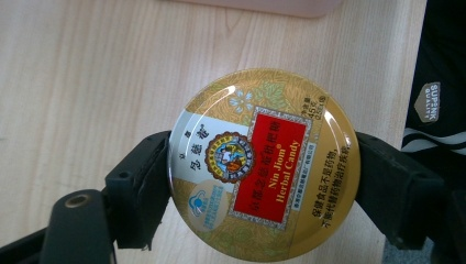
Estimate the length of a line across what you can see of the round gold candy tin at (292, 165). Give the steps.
Physical size: about 6.6 cm
Opposite edges: (169, 165), (359, 165)
Apparent size = 359 - 169 = 190 px
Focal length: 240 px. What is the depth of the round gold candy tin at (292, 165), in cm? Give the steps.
Distance from the camera = focal length * physical size / apparent size = 240 * 6.6 / 190 = 8.3 cm
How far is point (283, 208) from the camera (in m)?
0.082
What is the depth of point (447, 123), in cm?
22.2
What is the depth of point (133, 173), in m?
0.068
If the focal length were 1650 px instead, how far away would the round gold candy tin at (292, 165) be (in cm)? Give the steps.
Distance from the camera = focal length * physical size / apparent size = 1650 * 6.6 / 190 = 57.3 cm
